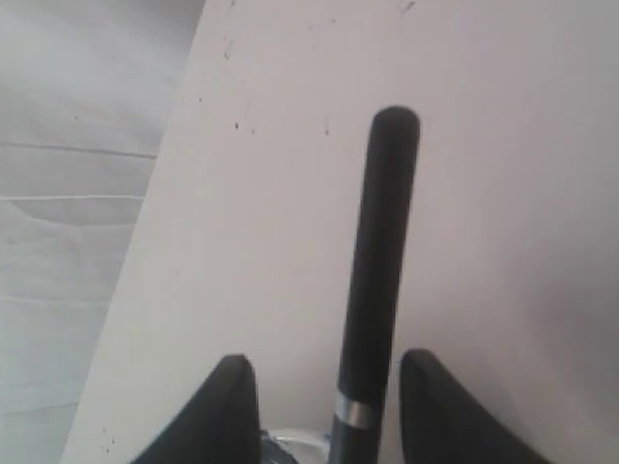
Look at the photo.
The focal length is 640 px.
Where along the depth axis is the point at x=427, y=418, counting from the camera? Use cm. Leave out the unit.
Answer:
9.2
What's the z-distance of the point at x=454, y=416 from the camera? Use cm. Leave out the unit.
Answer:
9.0
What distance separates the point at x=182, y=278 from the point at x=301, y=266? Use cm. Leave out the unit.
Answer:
12.7
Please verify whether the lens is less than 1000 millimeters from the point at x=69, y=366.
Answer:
yes
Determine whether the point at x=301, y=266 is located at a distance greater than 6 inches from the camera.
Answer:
yes
